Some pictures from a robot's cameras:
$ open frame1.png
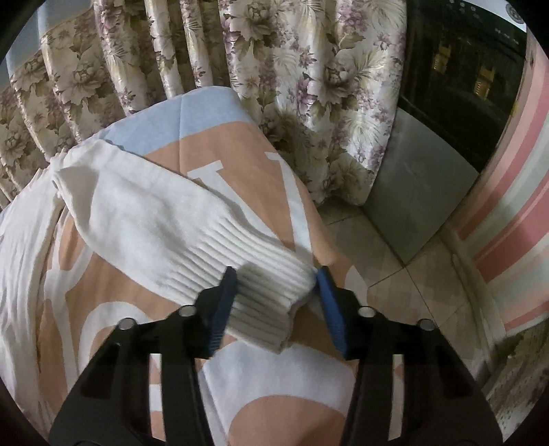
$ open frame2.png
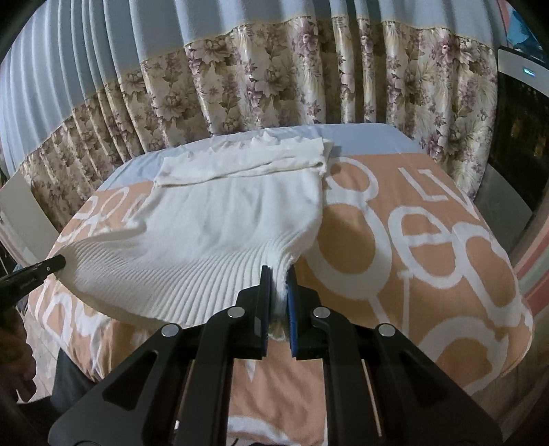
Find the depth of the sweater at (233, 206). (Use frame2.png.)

334 millimetres or so.

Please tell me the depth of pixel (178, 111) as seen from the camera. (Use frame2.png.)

That's 780 millimetres.

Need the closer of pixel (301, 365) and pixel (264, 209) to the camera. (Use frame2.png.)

It looks like pixel (301, 365) is nearer.

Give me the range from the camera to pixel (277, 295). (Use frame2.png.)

It's about 103 millimetres away.

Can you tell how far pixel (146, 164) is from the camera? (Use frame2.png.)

609 millimetres or so.

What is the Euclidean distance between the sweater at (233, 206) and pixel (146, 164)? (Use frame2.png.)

Around 489 millimetres.

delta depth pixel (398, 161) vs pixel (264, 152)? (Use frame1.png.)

My estimate is 370 millimetres.

